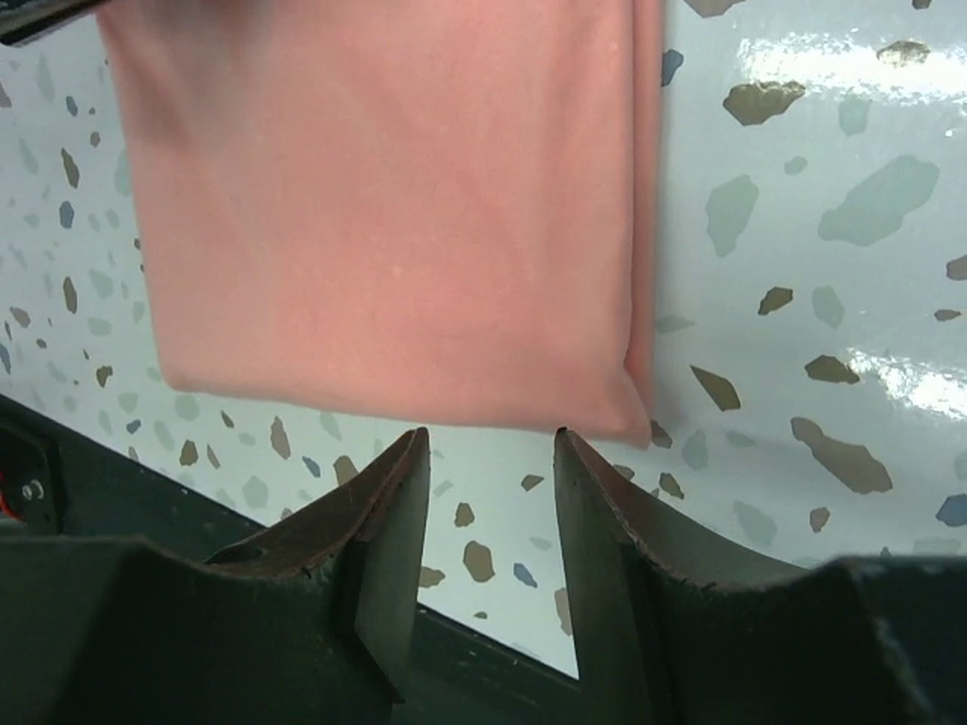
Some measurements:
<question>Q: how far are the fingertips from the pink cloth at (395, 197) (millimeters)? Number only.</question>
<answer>105</answer>
